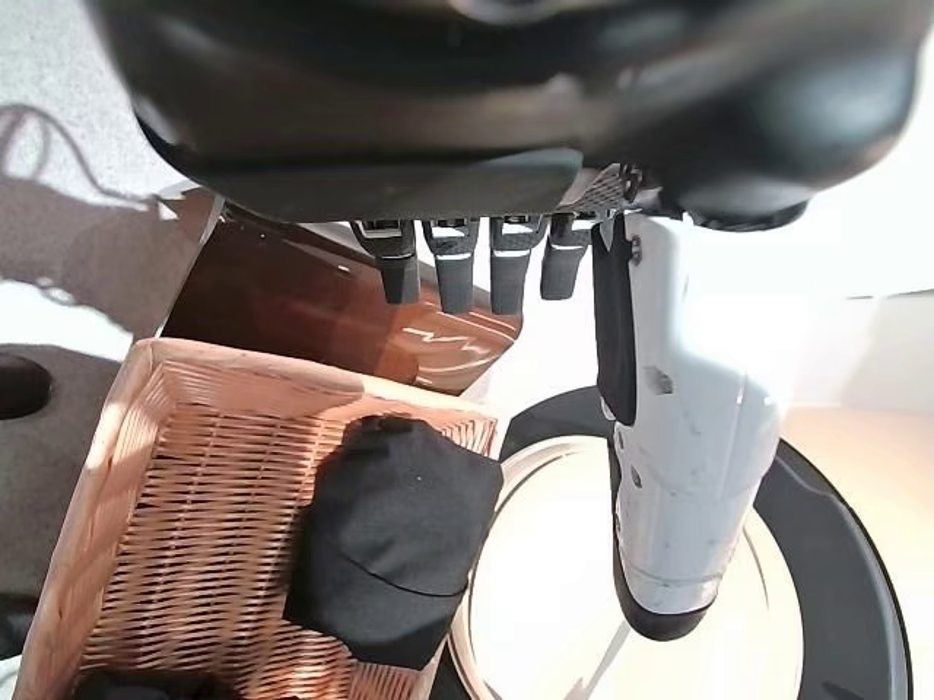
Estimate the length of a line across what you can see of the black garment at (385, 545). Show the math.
Physical size ≈ 12.8 cm
Opposite edges: (347, 643), (432, 429)
Apparent size = √((432 − 347)² + (643 − 429)²) = 230 px
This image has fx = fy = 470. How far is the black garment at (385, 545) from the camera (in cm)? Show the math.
Distance = focal length × physical size / apparent size = 470 × 12.8 / 230 = 26.2 cm
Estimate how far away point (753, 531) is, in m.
0.304
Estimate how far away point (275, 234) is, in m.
0.253
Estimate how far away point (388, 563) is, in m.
0.266
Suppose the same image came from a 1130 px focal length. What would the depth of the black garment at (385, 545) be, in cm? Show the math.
Distance = focal length × physical size / apparent size = 1130 × 12.8 / 230 = 62.9 cm
